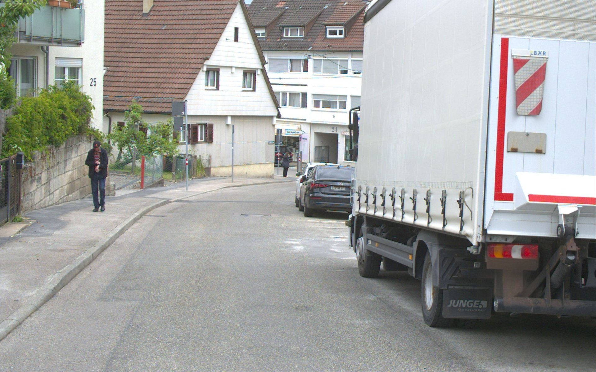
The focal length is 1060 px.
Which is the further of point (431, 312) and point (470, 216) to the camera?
point (431, 312)

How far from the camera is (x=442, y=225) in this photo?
9.30 metres

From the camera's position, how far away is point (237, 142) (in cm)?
6005

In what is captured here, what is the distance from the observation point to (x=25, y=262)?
14142mm

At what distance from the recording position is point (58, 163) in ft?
84.0

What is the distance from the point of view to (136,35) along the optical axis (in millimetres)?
61416

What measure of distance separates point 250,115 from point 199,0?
23.5 ft

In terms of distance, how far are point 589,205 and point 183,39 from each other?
53.1 meters

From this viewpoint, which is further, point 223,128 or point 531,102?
point 223,128

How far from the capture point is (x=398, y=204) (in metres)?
11.3

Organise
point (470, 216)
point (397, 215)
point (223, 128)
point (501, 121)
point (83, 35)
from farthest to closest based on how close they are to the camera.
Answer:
1. point (223, 128)
2. point (83, 35)
3. point (397, 215)
4. point (470, 216)
5. point (501, 121)

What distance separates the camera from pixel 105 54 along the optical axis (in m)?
33.7

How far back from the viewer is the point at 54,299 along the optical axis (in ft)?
36.9

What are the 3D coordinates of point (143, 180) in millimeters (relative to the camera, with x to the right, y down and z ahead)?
(-6404, -83, 44597)

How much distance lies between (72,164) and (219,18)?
32.4 metres

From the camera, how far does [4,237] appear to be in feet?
57.0

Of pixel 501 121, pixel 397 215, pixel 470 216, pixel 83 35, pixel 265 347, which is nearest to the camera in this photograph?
pixel 501 121

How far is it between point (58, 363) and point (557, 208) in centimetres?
388

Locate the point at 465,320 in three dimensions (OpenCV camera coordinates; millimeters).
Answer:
(1497, 1209, 9382)

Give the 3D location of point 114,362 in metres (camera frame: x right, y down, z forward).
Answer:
(-1.39, 1.38, 8.15)

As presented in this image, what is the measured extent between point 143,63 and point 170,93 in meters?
3.67

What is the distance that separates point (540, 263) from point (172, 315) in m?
4.29

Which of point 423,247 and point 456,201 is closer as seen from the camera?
point 456,201
